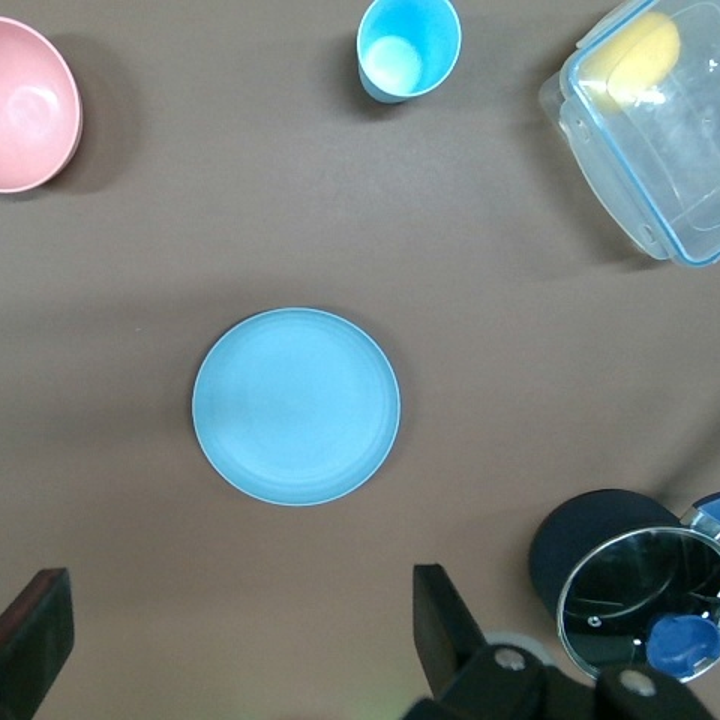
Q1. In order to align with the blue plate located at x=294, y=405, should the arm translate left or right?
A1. right

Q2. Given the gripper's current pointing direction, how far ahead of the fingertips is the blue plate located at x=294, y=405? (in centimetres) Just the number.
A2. 41.5

